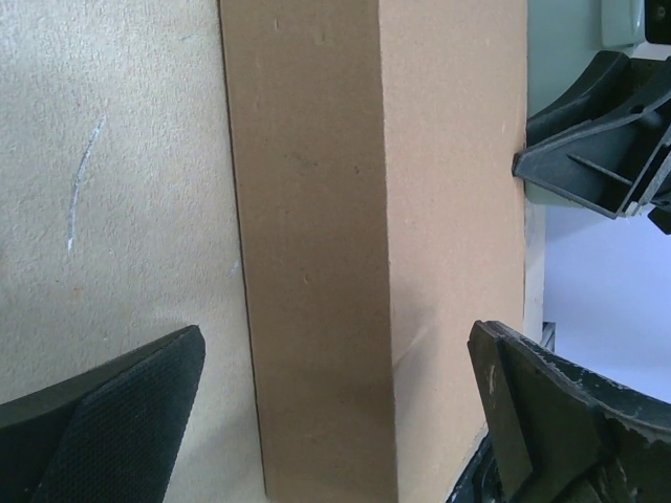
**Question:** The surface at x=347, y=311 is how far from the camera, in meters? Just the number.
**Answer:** 0.145

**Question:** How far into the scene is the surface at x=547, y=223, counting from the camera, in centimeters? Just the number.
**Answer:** 69.2

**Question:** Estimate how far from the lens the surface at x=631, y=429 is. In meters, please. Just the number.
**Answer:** 0.066

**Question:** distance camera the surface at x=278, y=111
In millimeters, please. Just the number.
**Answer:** 145

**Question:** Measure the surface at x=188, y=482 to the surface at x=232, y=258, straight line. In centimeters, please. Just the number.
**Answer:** 7.7

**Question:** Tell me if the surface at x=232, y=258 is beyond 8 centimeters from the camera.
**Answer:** yes

